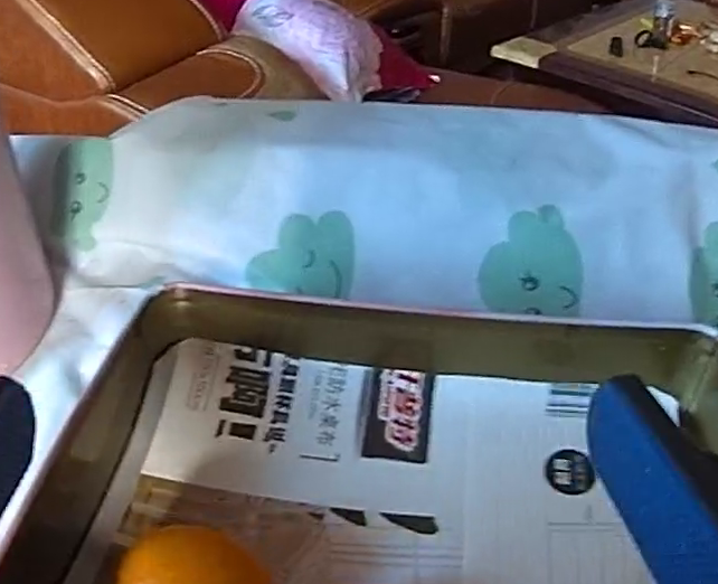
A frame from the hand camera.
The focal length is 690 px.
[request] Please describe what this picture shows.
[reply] The picture shows a rectangular tray lined with printed paper and holding a round orange object, resting on a pale cloth with green smiling cartoon shapes, with gripper fingers at the edges and brown leather-like seating and a table in the background.
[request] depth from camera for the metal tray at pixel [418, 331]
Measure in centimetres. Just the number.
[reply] 22.8
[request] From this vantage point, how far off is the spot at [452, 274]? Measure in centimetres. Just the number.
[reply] 28.7
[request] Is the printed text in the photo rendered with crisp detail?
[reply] No, the printed text appears somewhat soft and blurred, particularly in its smaller characters.
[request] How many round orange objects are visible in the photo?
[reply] There is one round orange object visible.
